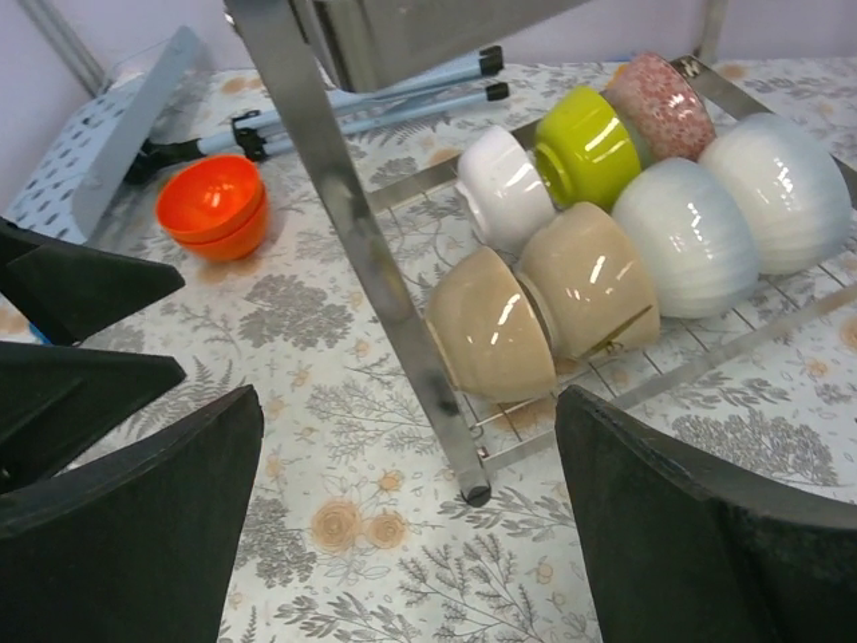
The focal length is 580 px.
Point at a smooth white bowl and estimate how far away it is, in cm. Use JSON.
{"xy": [769, 161], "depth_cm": 37.5}
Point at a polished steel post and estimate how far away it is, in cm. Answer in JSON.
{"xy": [268, 30], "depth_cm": 19.4}
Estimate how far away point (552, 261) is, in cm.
38.7
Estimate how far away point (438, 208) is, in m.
0.62
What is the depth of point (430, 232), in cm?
60.1
